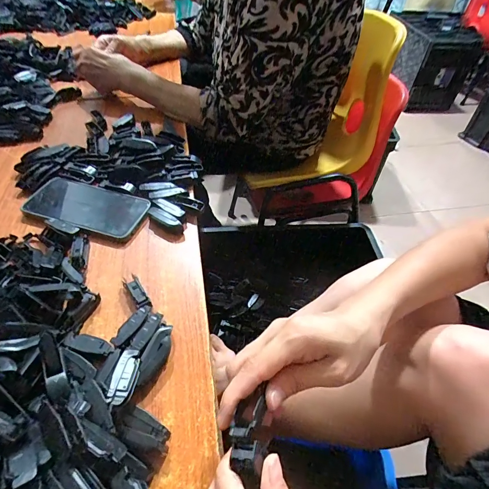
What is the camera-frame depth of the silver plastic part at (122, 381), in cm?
26.4
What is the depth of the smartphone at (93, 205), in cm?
43.1
